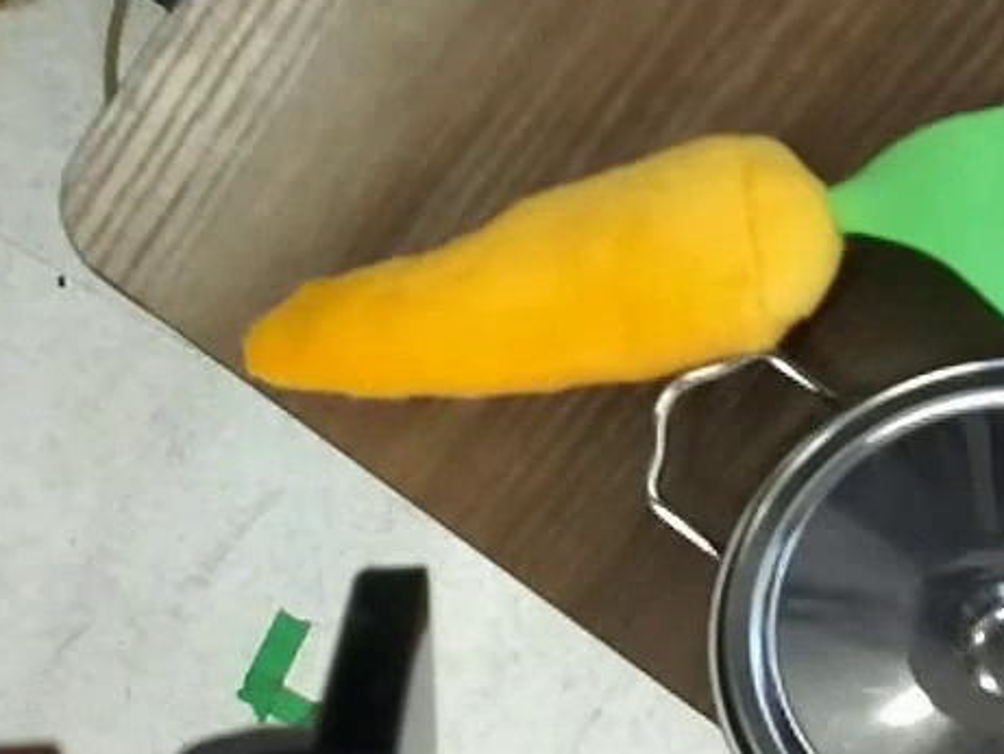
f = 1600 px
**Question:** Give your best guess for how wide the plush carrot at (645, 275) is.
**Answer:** 3.4 centimetres

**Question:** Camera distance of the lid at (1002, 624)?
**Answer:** 28.4 centimetres

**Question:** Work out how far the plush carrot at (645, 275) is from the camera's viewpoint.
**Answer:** 27.0 centimetres

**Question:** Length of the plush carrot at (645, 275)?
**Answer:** 11.1 centimetres

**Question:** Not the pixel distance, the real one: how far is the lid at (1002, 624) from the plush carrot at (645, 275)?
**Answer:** 8.9 centimetres

